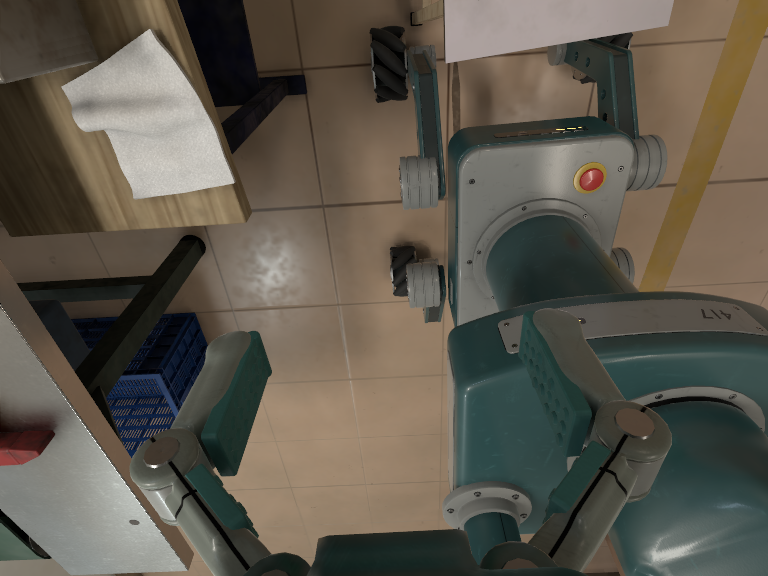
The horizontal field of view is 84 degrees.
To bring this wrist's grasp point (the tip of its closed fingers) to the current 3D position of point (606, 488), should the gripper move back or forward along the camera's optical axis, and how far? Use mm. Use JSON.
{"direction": "back", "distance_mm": 47}

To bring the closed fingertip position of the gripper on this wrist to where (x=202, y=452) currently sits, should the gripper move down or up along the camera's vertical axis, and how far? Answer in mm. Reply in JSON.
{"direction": "down", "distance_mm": 20}

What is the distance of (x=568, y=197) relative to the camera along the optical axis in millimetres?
652

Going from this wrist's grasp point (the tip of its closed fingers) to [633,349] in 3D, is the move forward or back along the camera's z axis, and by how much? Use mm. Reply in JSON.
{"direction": "forward", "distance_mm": 205}

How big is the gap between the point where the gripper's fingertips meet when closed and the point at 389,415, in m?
1.586

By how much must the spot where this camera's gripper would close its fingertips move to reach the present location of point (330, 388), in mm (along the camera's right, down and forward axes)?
(-195, 347, 1428)

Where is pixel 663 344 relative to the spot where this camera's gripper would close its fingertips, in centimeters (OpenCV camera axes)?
(20.9, 2.8, 20.6)

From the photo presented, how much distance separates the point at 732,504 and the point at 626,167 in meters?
0.483

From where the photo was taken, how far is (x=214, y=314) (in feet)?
4.438

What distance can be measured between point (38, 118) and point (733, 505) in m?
0.660

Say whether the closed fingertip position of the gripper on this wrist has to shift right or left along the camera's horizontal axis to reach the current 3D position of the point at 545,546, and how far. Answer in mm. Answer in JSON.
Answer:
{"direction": "right", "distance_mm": 24}

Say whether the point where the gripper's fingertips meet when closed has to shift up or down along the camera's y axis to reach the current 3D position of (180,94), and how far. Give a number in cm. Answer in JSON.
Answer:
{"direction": "up", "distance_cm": 19.5}

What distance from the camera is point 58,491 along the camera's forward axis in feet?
1.878

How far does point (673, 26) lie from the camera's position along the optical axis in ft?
3.021

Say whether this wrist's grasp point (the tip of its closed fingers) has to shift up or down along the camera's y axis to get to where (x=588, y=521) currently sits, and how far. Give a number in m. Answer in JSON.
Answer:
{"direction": "down", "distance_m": 0.023}

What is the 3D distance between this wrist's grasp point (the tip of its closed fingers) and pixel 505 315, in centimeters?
28.6

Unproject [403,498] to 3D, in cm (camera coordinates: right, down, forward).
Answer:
(8.9, 96.1, 196.1)

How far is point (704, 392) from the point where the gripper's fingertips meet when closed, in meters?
0.345

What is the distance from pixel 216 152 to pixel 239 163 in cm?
70.1

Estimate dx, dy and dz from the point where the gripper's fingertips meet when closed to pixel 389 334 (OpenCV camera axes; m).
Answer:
(0.016, 0.138, 1.285)
